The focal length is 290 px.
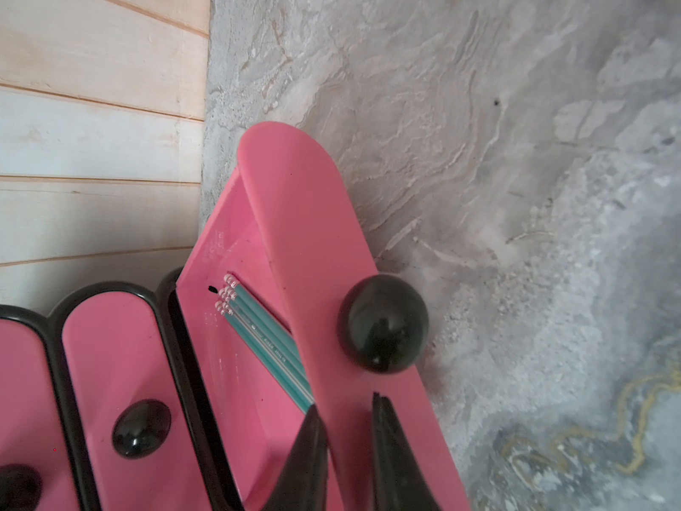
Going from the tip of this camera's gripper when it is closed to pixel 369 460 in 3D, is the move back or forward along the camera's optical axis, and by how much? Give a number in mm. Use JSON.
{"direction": "back", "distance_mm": 29}

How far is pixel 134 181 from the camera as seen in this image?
0.948 ft

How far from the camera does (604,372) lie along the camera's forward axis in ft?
0.32

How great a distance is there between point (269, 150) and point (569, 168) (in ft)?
0.35

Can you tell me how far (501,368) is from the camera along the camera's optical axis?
0.400 ft

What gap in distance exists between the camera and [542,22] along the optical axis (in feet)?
0.31

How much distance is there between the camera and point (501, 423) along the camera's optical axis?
126mm

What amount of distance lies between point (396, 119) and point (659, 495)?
0.544ft

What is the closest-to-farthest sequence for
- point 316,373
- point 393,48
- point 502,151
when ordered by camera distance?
point 316,373 → point 502,151 → point 393,48

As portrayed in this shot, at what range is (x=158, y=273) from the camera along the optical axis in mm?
347

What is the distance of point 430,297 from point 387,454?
3.33 inches

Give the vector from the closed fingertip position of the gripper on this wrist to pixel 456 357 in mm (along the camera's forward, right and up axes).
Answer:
(40, 51, 4)

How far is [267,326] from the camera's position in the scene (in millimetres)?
190

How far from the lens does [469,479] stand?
0.14 meters

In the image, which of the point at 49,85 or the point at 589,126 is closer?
the point at 589,126

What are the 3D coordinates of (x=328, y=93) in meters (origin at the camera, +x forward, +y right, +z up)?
(0.163, -0.007, 0.086)

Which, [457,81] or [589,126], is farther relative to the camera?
[457,81]

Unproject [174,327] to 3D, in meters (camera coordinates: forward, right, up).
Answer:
(0.238, -0.134, -0.054)

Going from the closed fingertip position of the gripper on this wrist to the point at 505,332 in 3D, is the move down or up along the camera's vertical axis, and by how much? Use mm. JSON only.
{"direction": "up", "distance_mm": 19}

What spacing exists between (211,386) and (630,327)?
0.840 ft

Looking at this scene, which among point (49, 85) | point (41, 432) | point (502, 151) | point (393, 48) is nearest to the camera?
point (502, 151)

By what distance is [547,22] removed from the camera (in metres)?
0.09

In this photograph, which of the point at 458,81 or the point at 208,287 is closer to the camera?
the point at 458,81

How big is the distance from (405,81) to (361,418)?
0.432 feet

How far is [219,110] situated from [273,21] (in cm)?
8.9

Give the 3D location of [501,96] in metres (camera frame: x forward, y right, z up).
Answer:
(0.106, 0.062, 0.057)

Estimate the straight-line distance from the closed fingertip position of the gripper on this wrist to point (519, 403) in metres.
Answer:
0.08
